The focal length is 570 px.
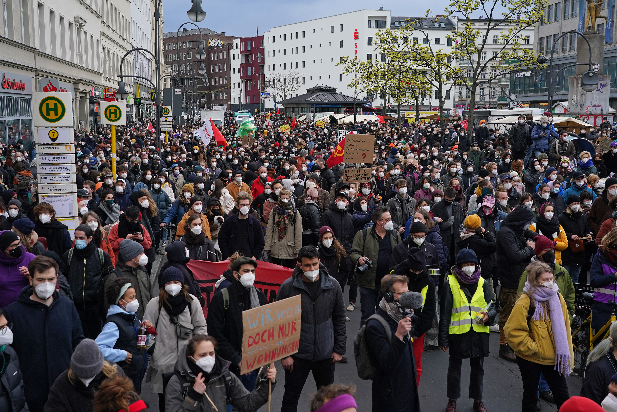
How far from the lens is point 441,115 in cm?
3594

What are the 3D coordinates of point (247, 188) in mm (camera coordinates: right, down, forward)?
(-1294, -376, 12141)

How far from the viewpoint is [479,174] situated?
1343cm

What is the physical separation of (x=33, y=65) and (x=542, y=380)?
1129 inches

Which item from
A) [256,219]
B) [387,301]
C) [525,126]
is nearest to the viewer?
[387,301]

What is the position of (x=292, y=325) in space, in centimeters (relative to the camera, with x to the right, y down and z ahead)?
(-13, 102, 488)

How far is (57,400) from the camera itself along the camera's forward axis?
4016 millimetres

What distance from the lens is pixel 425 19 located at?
32688 millimetres

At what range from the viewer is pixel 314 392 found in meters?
5.53

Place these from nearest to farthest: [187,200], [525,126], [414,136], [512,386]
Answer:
[512,386] → [187,200] → [525,126] → [414,136]

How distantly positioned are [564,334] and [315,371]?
2287 mm

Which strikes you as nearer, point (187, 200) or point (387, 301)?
point (387, 301)

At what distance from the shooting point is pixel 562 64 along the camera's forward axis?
213 ft

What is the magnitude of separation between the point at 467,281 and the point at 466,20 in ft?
89.1

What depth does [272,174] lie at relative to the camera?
50.0ft

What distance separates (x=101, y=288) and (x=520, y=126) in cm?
1605

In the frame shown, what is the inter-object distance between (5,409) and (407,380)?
3.09 meters

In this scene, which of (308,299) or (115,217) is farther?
(115,217)

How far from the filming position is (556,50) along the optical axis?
66.4 meters

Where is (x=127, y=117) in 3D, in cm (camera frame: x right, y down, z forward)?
(-1940, -947, 6156)

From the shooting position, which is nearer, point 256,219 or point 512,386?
point 512,386

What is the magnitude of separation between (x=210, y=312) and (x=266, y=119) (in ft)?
181

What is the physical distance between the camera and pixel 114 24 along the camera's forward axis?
5178 centimetres
